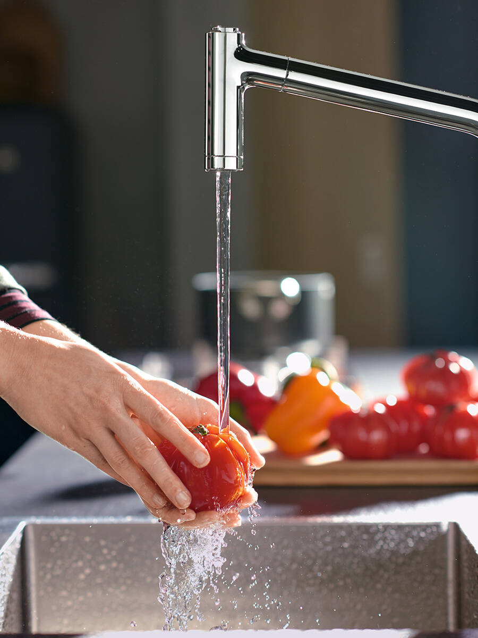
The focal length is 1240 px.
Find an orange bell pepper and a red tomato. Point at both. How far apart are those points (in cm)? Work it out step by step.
Orange bell pepper: pixel (308, 411), depth ≈ 136.3 cm
Red tomato: pixel (216, 471), depth ≈ 99.1 cm
Offset in the image plane ≈ 9.6 cm
Depth offset = 136.3 − 99.1 = 37.2 cm
Total distance = √(offset in the image plane² + depth offset²) = √(9.6² + 37.2²) = 38.4 cm
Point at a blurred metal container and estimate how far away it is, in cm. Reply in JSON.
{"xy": [269, 311], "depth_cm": 206.0}
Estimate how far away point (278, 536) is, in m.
1.151
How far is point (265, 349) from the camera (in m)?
2.095
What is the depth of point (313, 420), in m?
1.370
